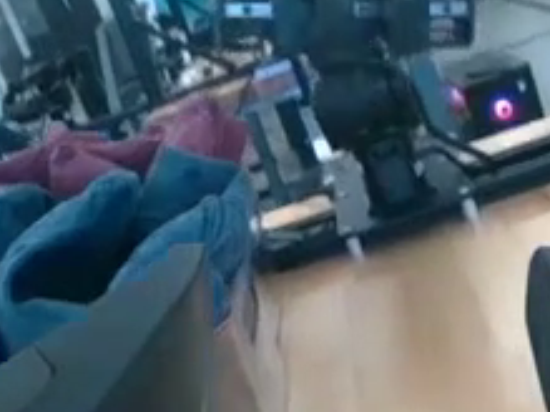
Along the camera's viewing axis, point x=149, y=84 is 251 cm out.
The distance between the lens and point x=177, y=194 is 50 cm.
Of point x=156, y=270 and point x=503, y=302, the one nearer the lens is point x=156, y=270.
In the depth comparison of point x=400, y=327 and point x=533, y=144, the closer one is point x=400, y=327.
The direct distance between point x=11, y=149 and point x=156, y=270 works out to 68 cm.
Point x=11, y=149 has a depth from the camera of 74 cm.
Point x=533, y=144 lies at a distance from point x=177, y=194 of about 42 cm.
